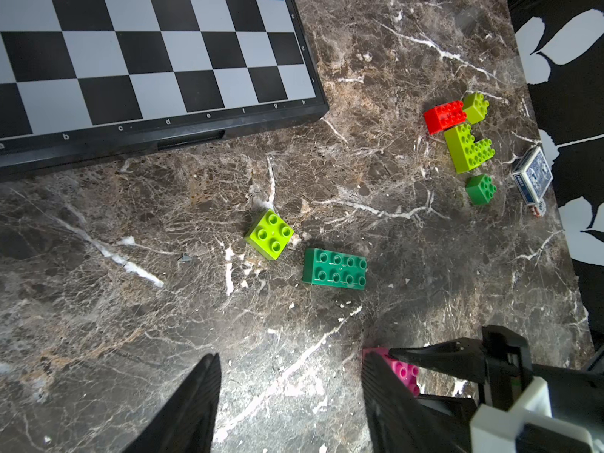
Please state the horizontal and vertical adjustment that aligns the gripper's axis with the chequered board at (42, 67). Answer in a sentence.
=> The alignment correction needed for the chequered board at (42, 67) in the gripper frame is 158 millimetres left and 96 millimetres up.
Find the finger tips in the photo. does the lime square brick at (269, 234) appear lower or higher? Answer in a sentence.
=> The lime square brick at (269, 234) is higher in the photo.
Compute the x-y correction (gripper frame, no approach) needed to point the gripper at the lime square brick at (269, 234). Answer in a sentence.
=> It's 16 millimetres left and 25 millimetres down in the gripper's frame.
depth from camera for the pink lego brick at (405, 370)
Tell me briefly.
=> About 241 millimetres from the camera.
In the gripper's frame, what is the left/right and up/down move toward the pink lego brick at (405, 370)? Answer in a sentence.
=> The alignment correction needed for the pink lego brick at (405, 370) in the tool frame is 112 millimetres right and 140 millimetres down.
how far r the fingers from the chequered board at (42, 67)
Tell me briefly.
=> roughly 224 millimetres
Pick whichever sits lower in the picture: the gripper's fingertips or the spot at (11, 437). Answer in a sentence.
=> The spot at (11, 437) is lower in the picture.
